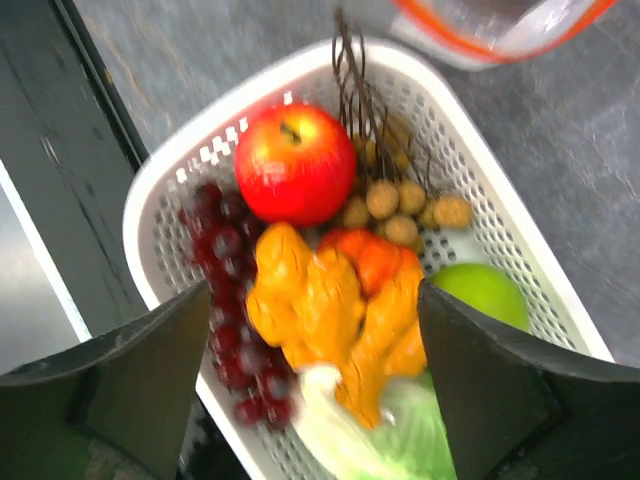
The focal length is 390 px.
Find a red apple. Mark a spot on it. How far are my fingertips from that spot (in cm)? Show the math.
Where the fingertips would meet: pixel (313, 295), depth ≈ 14.9 cm
Red apple: pixel (295, 163), depth ≈ 23.0 cm
Forward = object depth − fingertip depth = 23.0 − 14.9 = 8.1 cm
Right of the fingertips ≈ -1.1 cm
Down from the fingertips ≈ -6.6 cm
Straight-line distance = √(forward² + right² + down²) = √(8.1² + (-1.1)² + (-6.6)²) = 10.5 cm
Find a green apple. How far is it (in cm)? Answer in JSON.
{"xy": [485, 291], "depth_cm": 25.7}
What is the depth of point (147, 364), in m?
0.095
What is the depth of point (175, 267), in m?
0.299
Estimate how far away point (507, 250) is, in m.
0.263
